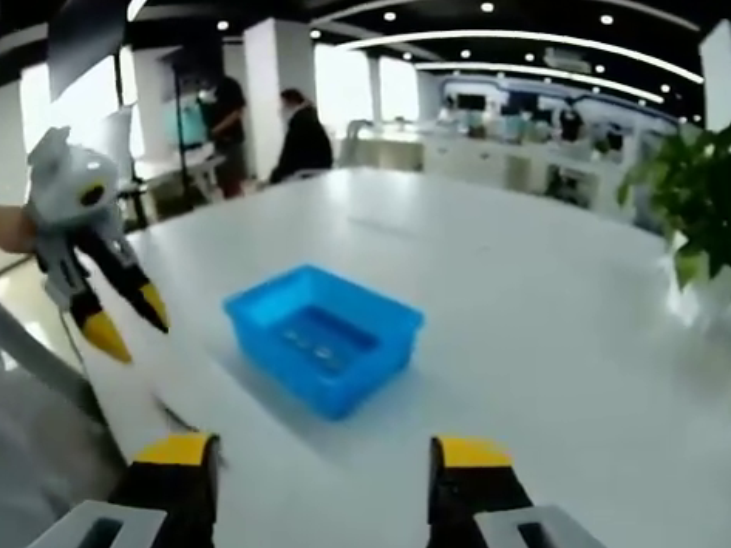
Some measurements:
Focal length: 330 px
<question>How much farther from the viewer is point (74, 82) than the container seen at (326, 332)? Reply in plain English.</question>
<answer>The camera's distance to point (74, 82) is greater than its distance to the container seen at (326, 332) by 19.8 centimetres.</answer>
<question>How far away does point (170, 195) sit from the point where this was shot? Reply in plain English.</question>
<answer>The z-distance from the camera to point (170, 195) is 237.0 centimetres.</answer>
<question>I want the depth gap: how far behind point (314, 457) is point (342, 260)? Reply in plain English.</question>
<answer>Measured from the camera, point (342, 260) sits behind point (314, 457) by 30.9 centimetres.</answer>
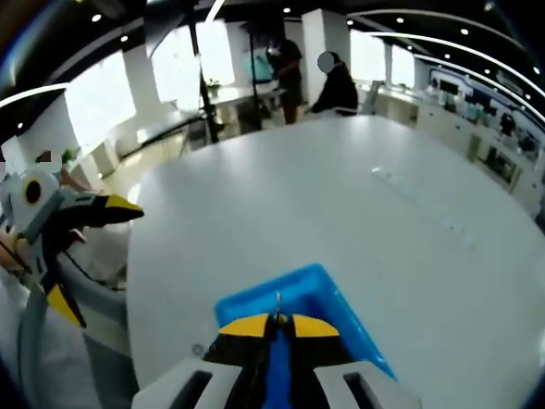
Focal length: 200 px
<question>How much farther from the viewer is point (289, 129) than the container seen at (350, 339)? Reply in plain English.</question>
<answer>The camera's distance to point (289, 129) is greater than its distance to the container seen at (350, 339) by 56.1 centimetres.</answer>
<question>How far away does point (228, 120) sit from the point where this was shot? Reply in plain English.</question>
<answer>The z-distance from the camera to point (228, 120) is 265.8 centimetres.</answer>
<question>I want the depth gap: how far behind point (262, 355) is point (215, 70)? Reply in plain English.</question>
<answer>Measured from the camera, point (215, 70) sits behind point (262, 355) by 305.3 centimetres.</answer>
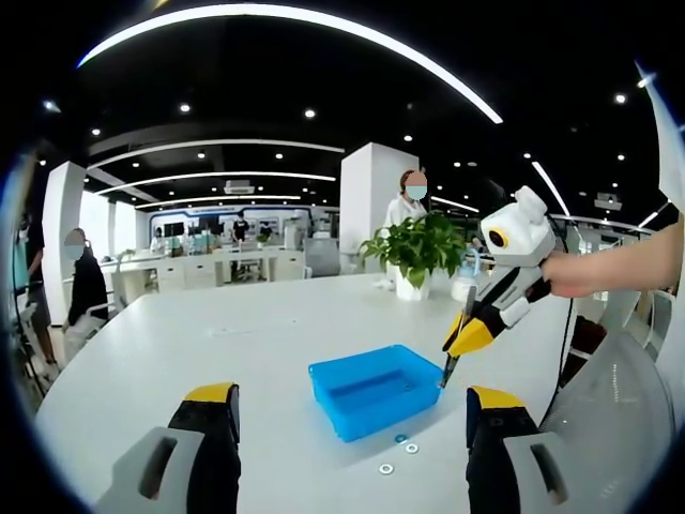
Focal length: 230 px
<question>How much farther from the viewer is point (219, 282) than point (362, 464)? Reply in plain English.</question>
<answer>The camera's distance to point (219, 282) is greater than its distance to point (362, 464) by 230.8 centimetres.</answer>
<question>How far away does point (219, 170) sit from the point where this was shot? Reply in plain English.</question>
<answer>The z-distance from the camera to point (219, 170) is 379.4 centimetres.</answer>
